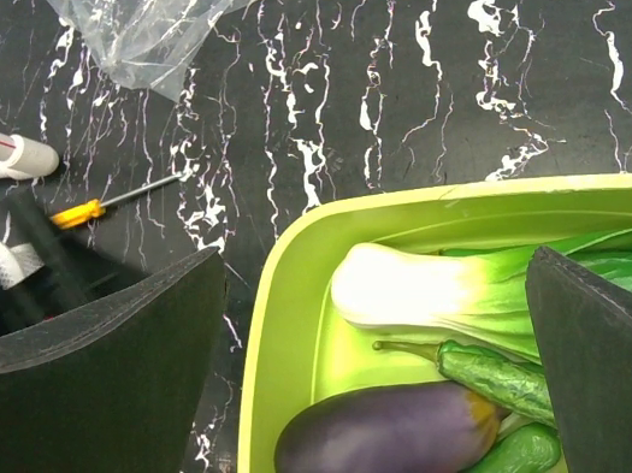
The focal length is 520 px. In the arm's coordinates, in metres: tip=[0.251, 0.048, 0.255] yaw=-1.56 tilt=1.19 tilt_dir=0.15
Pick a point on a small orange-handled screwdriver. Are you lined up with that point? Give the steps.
Small orange-handled screwdriver: pixel (100, 211)
Going straight down, the gripper lands at: (477, 302)
Error right in the picture ~ -0.362 m
Error up in the picture ~ 0.102 m
Picture right, in the arm's axes = (cos(yaw), sin(yaw)) = (cos(-1.56), sin(-1.56)) = (0.011, -1.000)
Picture up, in the arm's axes = (-sin(yaw), cos(yaw)) = (1.000, 0.011)
Move = error right * picture right + error up * picture up = -0.362 * (0.011, -1.000) + 0.102 * (1.000, 0.011) = (0.098, 0.363) m
New position = tip + move = (0.251, 0.048) + (0.098, 0.363) = (0.349, 0.411) m
Length of the move = sqrt(0.098**2 + 0.363**2) = 0.376 m
Lined up (within 0.02 m)? 0.376 >= 0.02, so no
